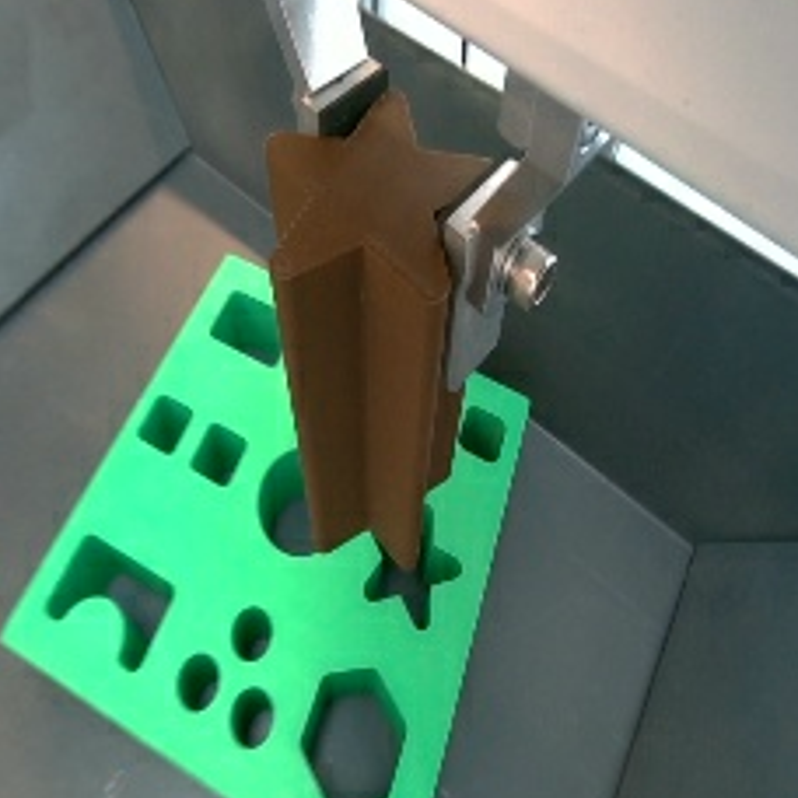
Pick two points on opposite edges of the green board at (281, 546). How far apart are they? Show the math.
True size ≈ 22.7 cm
Endpoints: (114, 448), (467, 657)
Size in the image = √((467 − 114)² + (657 − 448)²) = 410 px
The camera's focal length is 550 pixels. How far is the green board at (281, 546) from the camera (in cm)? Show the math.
Distance = focal length × true size / size in the image = 550 × 22.7 / 410 = 30.5 cm
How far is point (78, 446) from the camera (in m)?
0.387
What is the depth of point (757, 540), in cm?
34.8
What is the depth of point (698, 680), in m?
0.318
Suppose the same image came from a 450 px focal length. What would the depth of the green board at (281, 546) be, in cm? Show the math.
Distance = focal length × true size / size in the image = 450 × 22.7 / 410 = 24.9 cm
